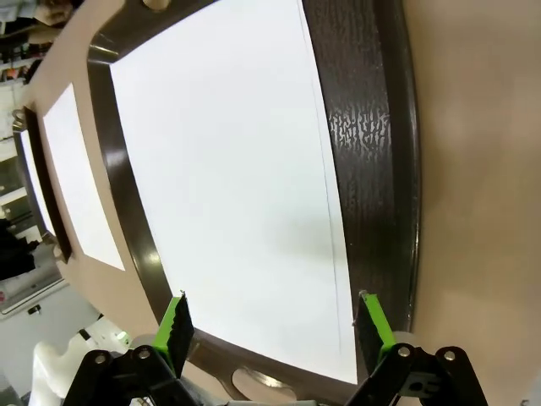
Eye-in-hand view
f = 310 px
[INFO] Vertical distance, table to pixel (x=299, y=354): 0.0 cm
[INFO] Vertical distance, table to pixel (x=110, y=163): 2.3 cm
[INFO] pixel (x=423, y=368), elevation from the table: 8.1 cm
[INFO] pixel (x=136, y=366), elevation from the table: 13.4 cm
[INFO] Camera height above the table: 15.3 cm
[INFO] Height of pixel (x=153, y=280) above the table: 1.6 cm
